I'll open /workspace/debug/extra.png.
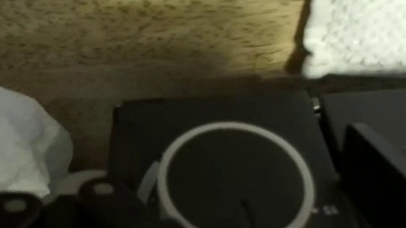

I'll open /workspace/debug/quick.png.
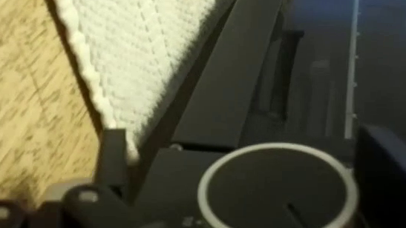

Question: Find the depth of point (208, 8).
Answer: 0.320 m

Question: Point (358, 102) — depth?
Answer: 0.229 m

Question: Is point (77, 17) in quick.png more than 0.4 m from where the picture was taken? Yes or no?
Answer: no

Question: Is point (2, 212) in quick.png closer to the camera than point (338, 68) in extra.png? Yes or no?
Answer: yes

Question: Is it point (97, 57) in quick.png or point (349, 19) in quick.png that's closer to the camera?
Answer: point (97, 57) in quick.png

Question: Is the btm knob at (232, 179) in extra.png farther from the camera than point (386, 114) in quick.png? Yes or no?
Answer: no

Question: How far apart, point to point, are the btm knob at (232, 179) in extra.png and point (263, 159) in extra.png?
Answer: 0.011 m

